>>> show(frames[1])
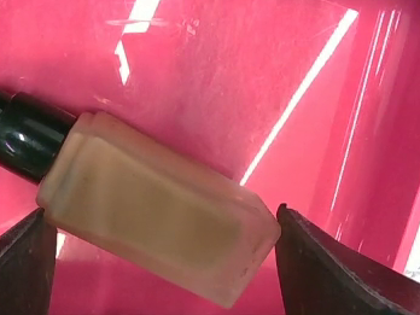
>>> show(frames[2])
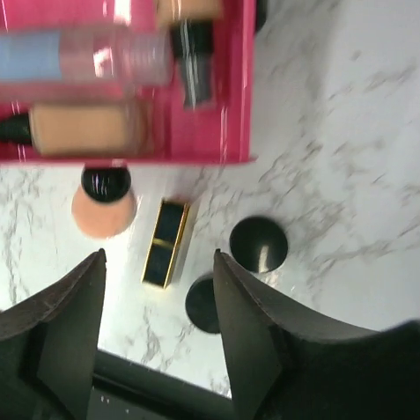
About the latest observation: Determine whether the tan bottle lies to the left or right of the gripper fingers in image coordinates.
left
